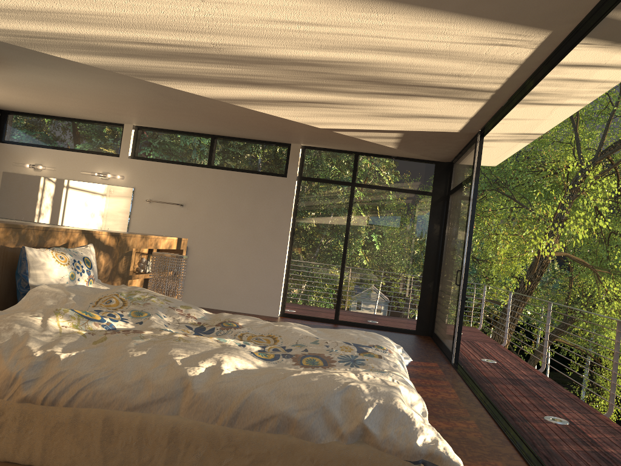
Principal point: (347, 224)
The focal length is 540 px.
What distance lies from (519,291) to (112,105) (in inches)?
317

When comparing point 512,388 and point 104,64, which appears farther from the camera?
point 512,388

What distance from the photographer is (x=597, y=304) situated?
11131 millimetres

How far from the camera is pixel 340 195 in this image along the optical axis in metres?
7.71

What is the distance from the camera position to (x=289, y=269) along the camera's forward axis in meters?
7.69

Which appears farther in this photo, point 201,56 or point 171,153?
point 171,153

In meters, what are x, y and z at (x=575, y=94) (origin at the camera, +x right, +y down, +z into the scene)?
(1.91, -1.09, 4.50)

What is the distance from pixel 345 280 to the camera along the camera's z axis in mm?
7650

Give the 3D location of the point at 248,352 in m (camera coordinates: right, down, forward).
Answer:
(-0.39, 0.50, 2.11)

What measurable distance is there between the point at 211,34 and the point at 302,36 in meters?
0.51

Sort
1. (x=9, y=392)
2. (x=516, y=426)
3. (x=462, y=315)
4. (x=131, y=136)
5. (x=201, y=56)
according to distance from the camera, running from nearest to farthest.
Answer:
(x=9, y=392)
(x=201, y=56)
(x=516, y=426)
(x=462, y=315)
(x=131, y=136)

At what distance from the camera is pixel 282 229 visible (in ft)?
25.0

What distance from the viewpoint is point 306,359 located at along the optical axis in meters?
2.21

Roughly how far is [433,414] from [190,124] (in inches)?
184

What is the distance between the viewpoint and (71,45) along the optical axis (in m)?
3.12

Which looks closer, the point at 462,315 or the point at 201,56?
the point at 201,56

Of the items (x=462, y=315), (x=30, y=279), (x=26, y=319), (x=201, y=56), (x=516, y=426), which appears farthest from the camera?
(x=462, y=315)

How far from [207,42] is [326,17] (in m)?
0.76

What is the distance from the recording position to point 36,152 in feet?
25.6

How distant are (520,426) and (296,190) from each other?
16.0ft

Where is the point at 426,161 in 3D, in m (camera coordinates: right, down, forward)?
(1.12, -0.91, 7.69)

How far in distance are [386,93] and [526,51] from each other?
1179 millimetres

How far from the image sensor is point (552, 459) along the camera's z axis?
308 cm
